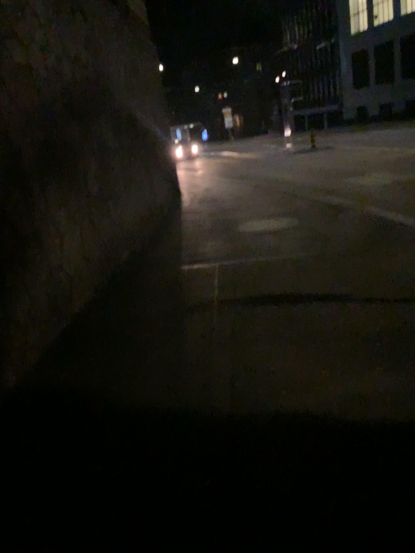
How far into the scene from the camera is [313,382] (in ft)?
8.94

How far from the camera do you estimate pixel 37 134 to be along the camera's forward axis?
159 inches

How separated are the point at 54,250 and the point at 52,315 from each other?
60cm

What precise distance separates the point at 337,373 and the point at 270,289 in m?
1.68

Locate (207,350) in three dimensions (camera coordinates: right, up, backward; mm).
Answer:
(7, -561, -3271)

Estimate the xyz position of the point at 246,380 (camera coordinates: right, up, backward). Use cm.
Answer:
(24, -67, -283)

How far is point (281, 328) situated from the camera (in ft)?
11.5

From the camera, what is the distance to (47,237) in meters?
3.96

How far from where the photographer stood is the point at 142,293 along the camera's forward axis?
4555 millimetres

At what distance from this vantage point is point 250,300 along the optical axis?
13.7ft

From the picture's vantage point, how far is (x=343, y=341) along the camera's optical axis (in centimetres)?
319

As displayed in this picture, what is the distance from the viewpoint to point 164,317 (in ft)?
12.9

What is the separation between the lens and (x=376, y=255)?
4.71 metres

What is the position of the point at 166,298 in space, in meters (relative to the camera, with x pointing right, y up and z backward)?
(-0.38, -0.26, -4.38)
